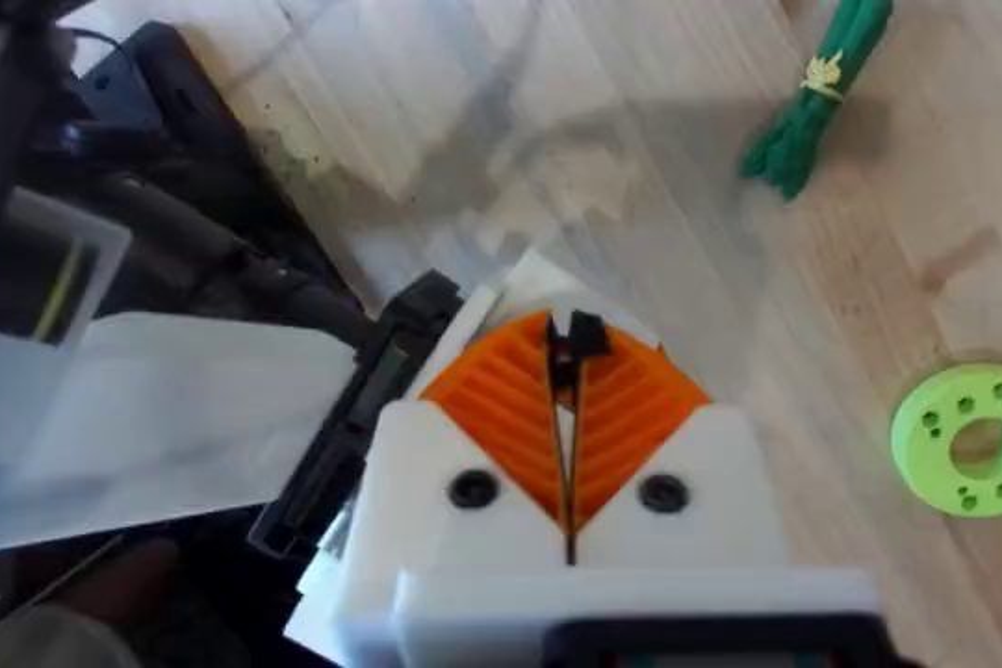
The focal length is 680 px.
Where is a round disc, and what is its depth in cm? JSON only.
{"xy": [980, 438], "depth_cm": 39.2}
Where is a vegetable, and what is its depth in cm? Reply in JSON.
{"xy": [815, 97], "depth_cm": 34.7}
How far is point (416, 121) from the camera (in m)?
0.393
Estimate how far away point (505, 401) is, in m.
0.161
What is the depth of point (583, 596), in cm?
10.0
